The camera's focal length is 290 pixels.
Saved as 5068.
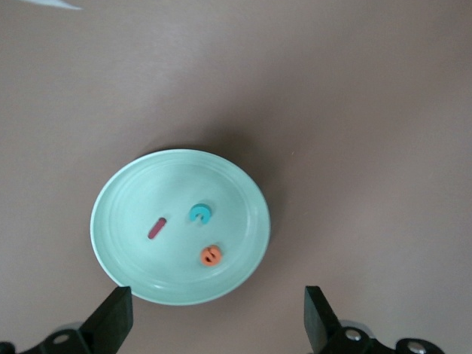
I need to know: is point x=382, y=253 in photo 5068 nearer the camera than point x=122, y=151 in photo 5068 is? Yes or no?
no
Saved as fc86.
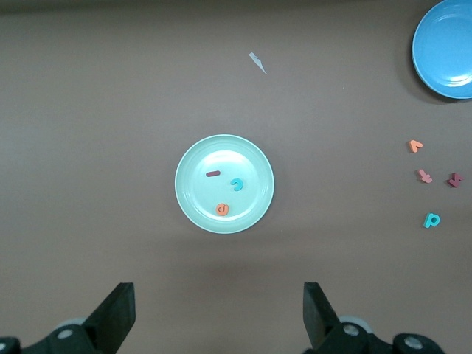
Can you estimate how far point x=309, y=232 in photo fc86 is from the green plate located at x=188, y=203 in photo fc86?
255 mm
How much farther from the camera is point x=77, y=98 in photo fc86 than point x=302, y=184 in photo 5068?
233 mm
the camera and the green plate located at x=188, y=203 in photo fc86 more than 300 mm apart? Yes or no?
yes
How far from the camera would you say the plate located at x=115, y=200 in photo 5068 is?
321 mm
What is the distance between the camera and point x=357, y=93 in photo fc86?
581 mm
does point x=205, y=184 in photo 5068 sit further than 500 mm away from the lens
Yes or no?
no
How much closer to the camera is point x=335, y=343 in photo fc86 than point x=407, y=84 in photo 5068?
243 mm
